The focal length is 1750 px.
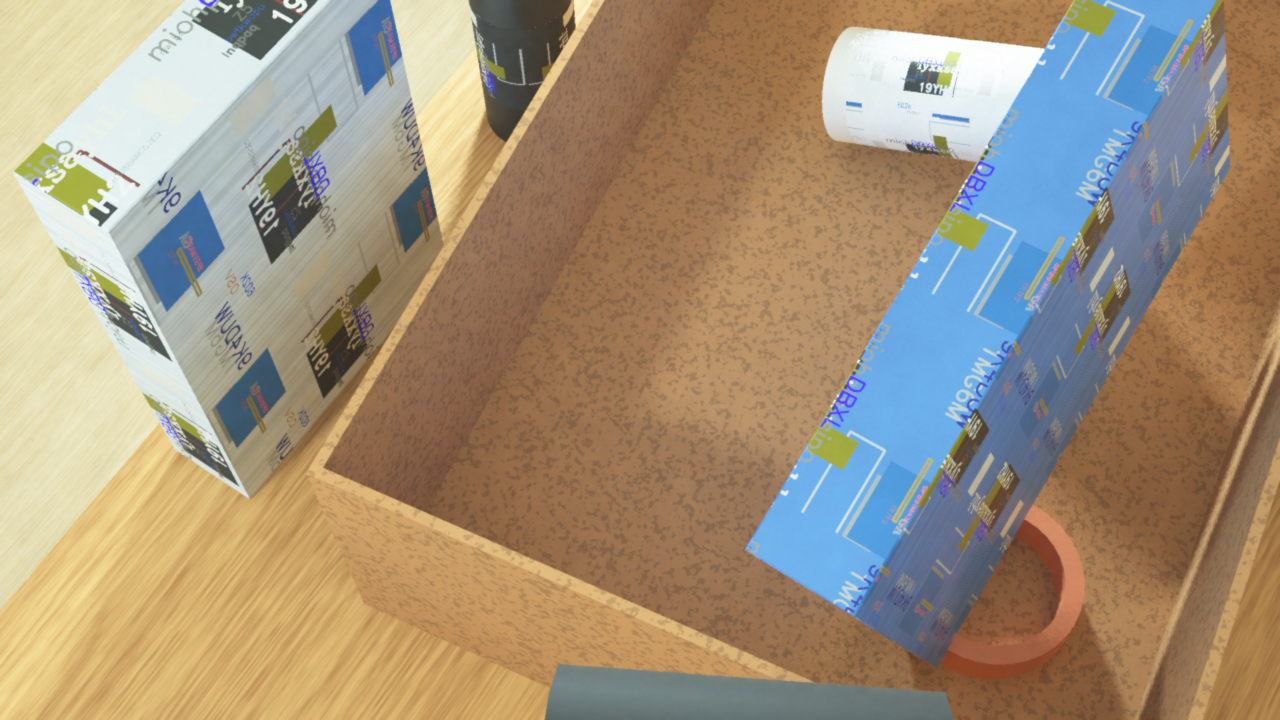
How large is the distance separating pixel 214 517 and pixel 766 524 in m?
0.37

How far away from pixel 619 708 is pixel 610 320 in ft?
1.86

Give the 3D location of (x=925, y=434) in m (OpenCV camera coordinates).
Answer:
(0.118, 0.031, 0.723)

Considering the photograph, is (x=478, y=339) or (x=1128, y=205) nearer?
(x=1128, y=205)

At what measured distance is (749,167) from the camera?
107.1 centimetres

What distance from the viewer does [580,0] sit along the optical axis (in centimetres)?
113.8

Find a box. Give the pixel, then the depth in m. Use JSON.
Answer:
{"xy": [245, 216], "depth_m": 0.817}

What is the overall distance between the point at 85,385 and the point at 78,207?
1270 mm

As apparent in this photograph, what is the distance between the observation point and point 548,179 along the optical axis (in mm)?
947

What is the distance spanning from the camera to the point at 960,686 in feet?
3.00

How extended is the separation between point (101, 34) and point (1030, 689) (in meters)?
1.64

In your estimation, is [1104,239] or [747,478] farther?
[747,478]

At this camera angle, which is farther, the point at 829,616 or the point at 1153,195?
the point at 829,616

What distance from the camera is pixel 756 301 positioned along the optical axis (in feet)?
3.37

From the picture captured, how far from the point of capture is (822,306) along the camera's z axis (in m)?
1.02

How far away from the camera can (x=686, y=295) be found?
3.374ft

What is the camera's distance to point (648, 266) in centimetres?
103.8

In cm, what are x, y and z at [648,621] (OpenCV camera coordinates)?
(0.4, 11.3, 75.8)
